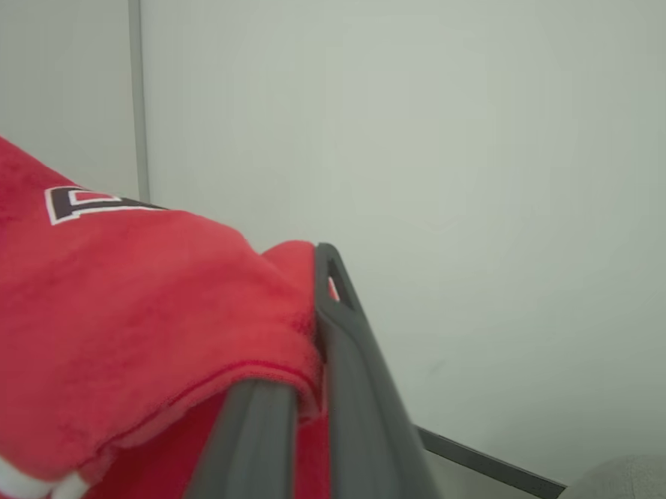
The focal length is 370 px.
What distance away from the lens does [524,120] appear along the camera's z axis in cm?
60.1

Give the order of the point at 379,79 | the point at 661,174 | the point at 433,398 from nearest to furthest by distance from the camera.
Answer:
the point at 661,174 → the point at 379,79 → the point at 433,398

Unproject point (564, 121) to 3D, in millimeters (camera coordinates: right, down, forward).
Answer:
(331, -185, 582)

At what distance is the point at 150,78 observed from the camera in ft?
2.88

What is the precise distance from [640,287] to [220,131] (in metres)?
0.82

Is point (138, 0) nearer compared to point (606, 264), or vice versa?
point (606, 264)

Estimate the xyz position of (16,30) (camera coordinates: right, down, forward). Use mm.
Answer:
(-571, -400, 627)

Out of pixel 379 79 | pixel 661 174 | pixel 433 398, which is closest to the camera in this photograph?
pixel 661 174

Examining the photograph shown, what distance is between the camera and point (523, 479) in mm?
758

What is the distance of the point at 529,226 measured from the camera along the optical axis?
63.9 centimetres

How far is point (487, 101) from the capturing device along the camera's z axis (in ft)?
2.01

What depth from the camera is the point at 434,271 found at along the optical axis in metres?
0.72

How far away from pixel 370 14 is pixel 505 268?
48.0 cm

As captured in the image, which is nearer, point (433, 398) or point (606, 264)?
point (606, 264)

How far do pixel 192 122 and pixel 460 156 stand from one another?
0.60 meters

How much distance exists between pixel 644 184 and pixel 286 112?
0.59m

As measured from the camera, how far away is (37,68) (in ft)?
2.20

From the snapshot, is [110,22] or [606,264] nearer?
[606,264]

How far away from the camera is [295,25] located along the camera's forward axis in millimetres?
693

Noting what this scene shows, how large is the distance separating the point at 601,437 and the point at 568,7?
0.69m

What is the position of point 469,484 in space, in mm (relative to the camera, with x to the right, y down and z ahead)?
(285, 493, 780)

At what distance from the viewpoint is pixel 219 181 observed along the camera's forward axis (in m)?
0.87

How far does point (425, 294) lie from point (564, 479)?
44.5 centimetres
